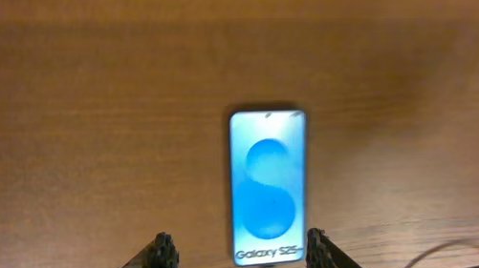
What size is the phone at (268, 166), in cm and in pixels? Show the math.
Actual size ~ 15.6 cm
Edges: (268, 111), (268, 263)
Size in pixels = 263 - 111 = 152 px
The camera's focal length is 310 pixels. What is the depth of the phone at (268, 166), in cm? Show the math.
Depth = focal length * actual size / size in pixels = 310 * 15.6 / 152 = 31.8 cm
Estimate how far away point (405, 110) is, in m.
0.331
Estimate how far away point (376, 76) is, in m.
0.320
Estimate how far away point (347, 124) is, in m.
0.322
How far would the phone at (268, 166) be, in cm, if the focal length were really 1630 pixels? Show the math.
Depth = focal length * actual size / size in pixels = 1630 * 15.6 / 152 = 167.3 cm
